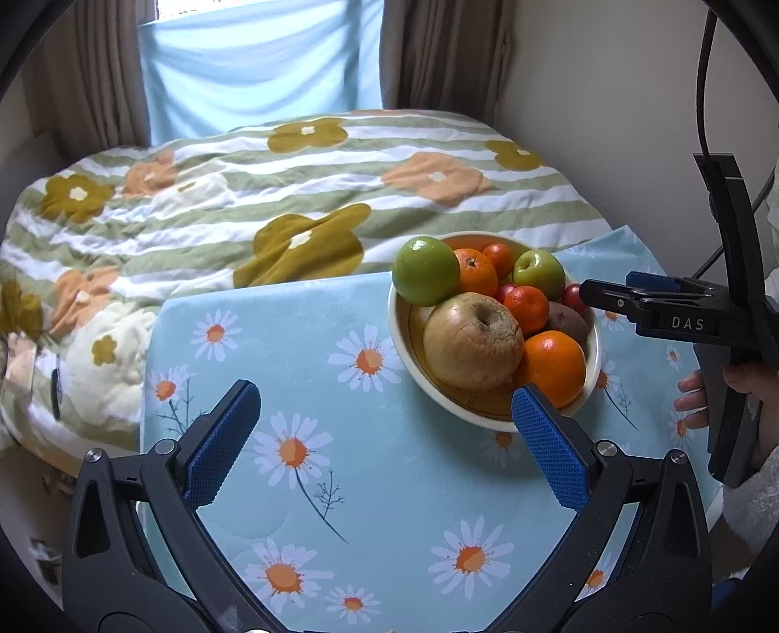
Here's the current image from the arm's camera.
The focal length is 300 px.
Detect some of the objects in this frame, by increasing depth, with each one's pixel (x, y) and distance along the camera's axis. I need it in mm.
light blue cloth: [355, 501], 174 mm
brown apple: [472, 342], 180 mm
orange fruit: [552, 361], 185 mm
green apple: [426, 271], 210 mm
orange fruit: [530, 307], 213 mm
beige bowl: [491, 409], 214 mm
brown kiwi: [562, 318], 223 mm
orange fruit: [478, 275], 242 mm
green apple: [539, 269], 246 mm
orange fruit: [502, 257], 274 mm

